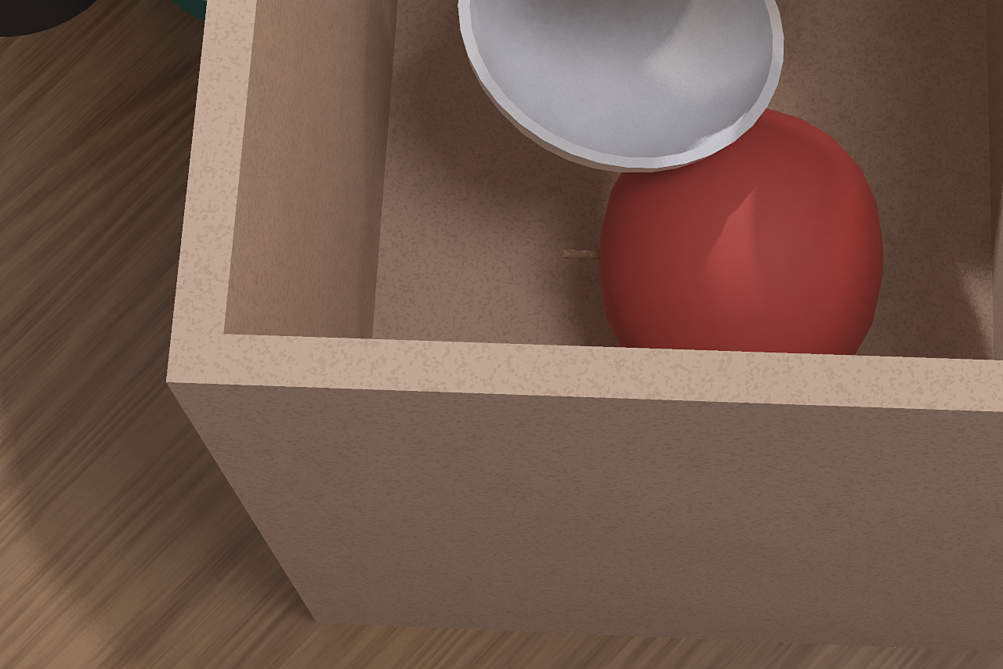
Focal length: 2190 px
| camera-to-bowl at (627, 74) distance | 59 centimetres |
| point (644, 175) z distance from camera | 58 centimetres |
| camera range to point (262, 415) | 43 centimetres |
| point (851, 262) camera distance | 57 centimetres |
